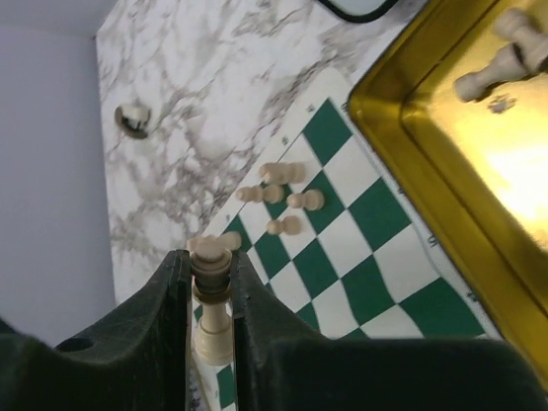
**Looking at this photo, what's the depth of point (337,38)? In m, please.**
0.313m

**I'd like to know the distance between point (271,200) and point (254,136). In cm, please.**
6.7cm

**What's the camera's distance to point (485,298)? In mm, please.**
193mm

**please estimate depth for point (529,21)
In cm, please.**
21.2cm

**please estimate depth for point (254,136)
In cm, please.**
39.3cm

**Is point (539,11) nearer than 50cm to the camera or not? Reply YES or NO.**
YES

